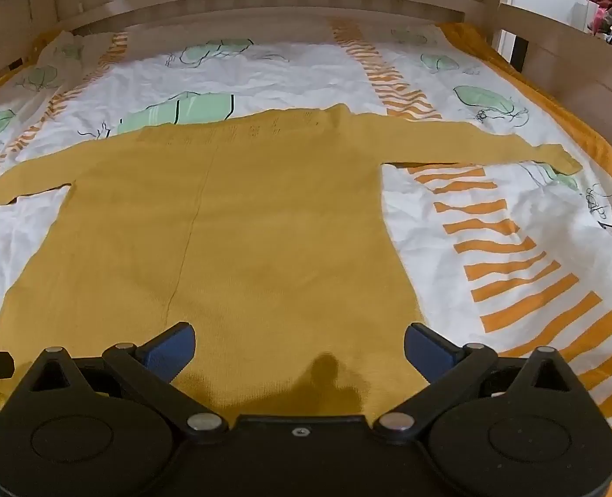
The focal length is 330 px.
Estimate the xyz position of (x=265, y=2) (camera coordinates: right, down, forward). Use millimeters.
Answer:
(-144, -901, 936)

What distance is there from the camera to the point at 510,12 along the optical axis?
0.709 m

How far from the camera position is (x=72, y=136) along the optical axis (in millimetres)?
464

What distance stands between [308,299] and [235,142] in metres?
0.251

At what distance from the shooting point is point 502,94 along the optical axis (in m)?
0.543

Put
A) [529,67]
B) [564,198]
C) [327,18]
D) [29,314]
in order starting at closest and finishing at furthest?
[29,314] < [564,198] < [529,67] < [327,18]

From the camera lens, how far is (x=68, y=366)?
0.213 feet

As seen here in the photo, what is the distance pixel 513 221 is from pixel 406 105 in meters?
0.295

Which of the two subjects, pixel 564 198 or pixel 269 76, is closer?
pixel 564 198

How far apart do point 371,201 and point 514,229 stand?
149mm

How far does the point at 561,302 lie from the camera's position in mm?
187

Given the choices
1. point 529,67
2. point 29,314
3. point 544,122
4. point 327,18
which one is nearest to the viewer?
point 29,314

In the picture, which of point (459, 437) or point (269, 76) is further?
point (269, 76)

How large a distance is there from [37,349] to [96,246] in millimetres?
117

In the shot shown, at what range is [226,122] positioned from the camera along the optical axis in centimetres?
43.5

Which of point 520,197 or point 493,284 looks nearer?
point 493,284

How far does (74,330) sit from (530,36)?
1217mm

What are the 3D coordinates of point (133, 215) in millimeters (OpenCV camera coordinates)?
(-175, -33, 297)

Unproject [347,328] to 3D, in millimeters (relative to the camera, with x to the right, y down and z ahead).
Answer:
(28, 53, 210)

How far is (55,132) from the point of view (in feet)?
1.577

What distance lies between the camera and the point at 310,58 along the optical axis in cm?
66.3

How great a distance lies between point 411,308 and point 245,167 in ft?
0.762

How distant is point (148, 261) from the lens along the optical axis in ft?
0.831
